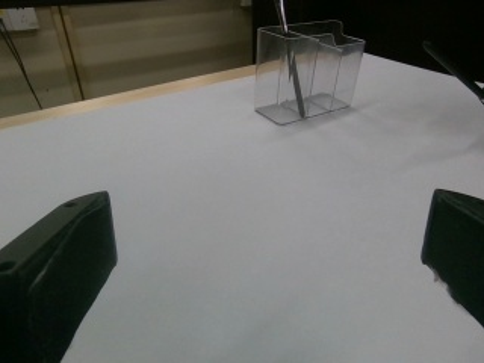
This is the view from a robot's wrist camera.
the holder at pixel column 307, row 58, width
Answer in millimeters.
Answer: 130 millimeters.
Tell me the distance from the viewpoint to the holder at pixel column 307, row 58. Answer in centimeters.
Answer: 36.2 centimeters.
